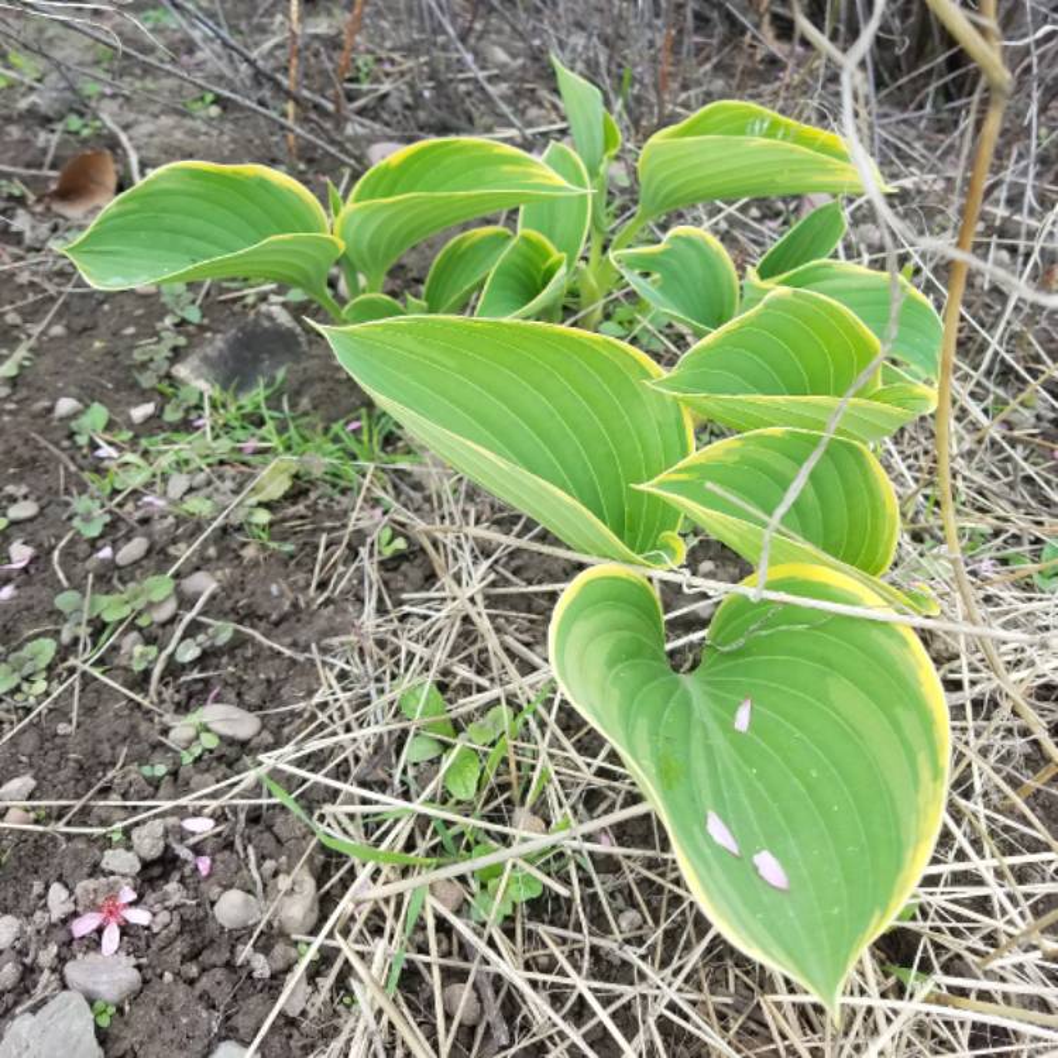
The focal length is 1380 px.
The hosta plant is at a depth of 57.4 cm.
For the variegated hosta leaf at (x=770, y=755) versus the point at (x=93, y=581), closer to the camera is the variegated hosta leaf at (x=770, y=755).
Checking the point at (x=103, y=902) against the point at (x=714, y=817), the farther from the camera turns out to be the point at (x=103, y=902).
